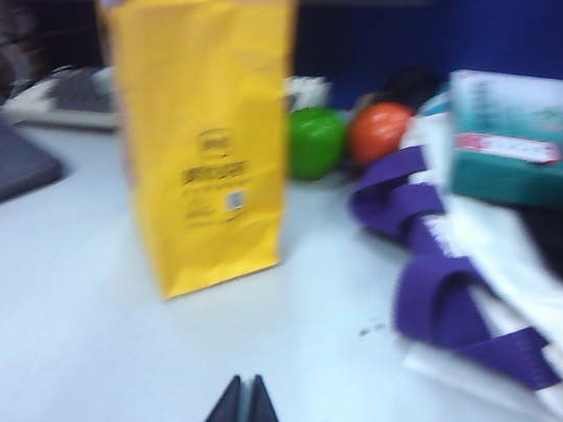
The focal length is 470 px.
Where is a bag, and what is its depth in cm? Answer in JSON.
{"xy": [200, 22], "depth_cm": 27.6}
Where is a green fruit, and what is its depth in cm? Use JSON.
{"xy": [318, 129], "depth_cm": 49.7}
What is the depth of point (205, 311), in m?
0.351
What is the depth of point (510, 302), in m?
0.285
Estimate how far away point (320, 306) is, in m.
0.354
